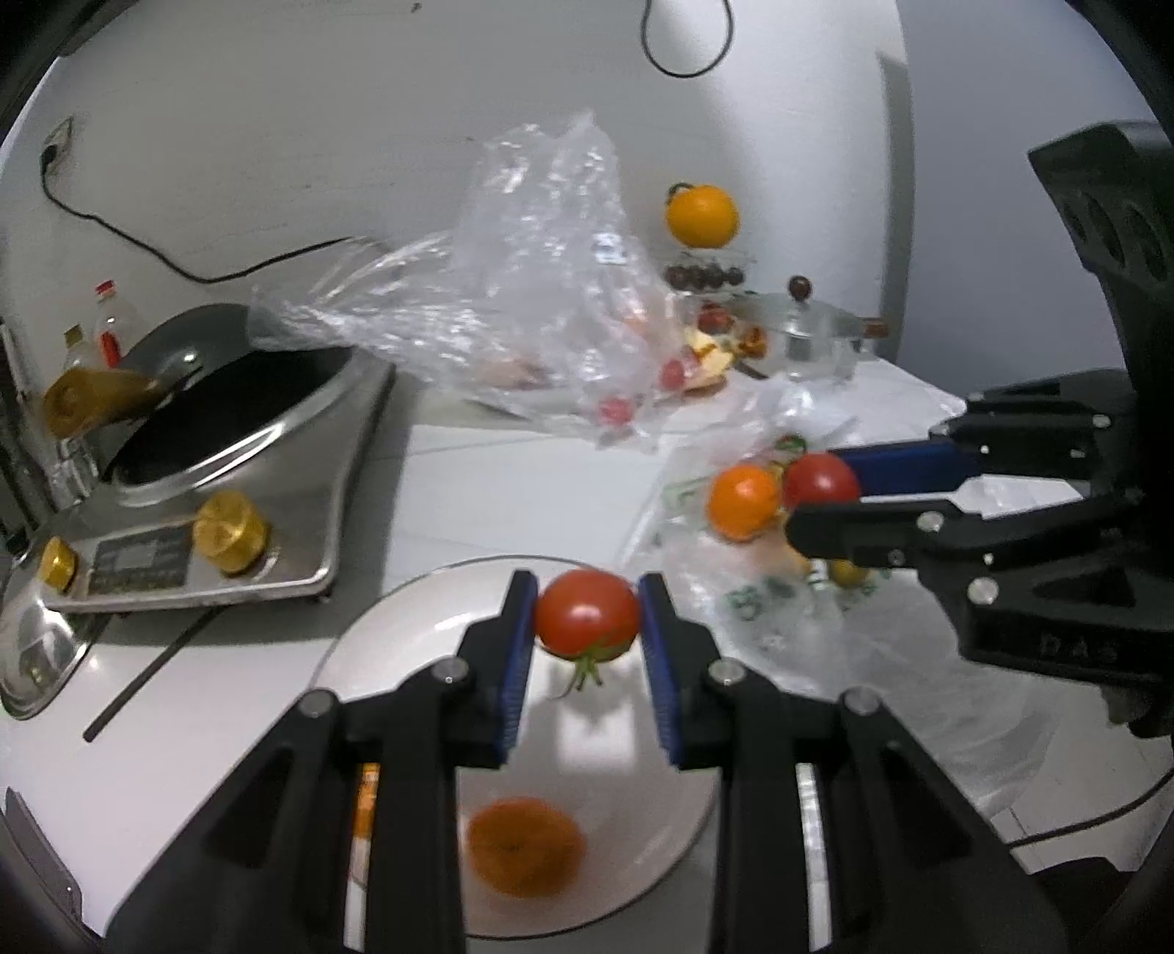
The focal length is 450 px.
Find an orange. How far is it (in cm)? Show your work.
Position in the image: (743, 501)
Endpoints: (725, 536), (760, 467)
Span in the image = √((760 − 725)² + (536 − 467)²) = 77 px
True span ≈ 4.5 cm
Distance from the camera = focal length × true span ÷ span in the image = 450 × 4.5 ÷ 77 = 26.3 cm
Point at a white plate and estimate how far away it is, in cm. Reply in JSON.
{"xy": [588, 753], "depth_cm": 16.1}
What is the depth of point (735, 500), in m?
0.24
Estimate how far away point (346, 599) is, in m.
0.24
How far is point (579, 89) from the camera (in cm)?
45.3
